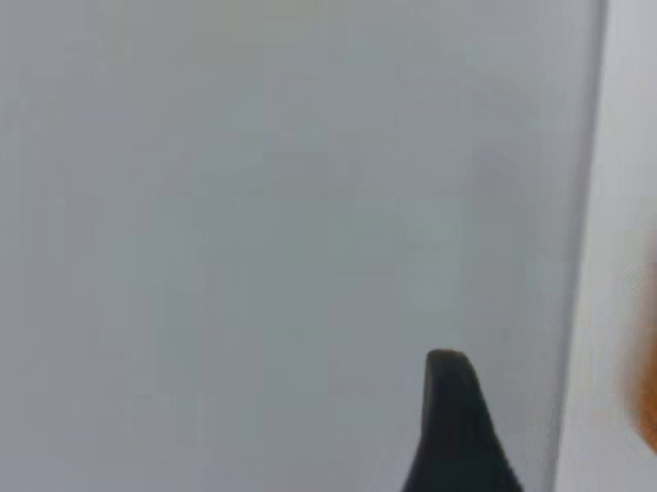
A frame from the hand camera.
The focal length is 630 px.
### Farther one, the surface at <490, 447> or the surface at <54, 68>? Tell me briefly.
the surface at <54, 68>

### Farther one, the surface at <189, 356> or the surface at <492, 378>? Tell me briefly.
the surface at <492, 378>

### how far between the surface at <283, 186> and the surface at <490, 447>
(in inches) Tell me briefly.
About 17.4 inches apart.

